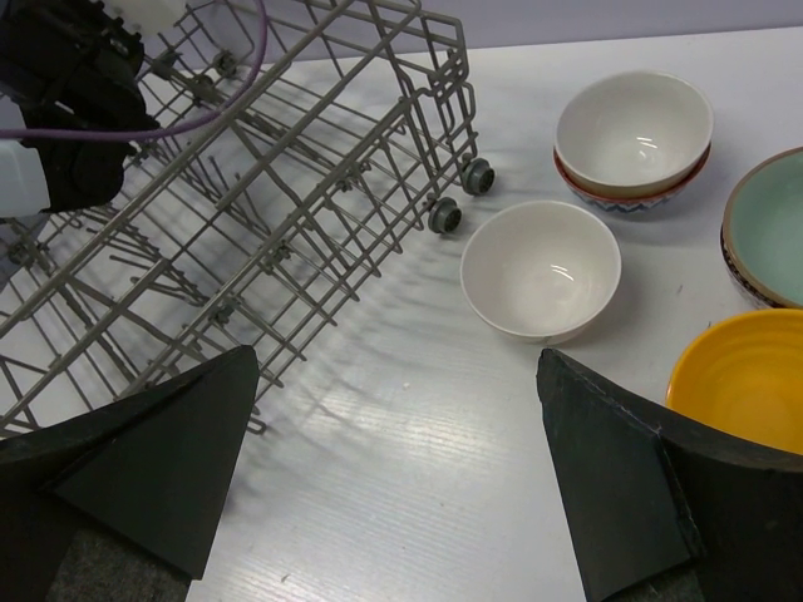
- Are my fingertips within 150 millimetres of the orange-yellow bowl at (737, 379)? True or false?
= false
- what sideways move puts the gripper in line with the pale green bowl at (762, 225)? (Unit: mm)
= right: 245
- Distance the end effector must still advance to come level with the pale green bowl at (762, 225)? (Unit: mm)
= 173
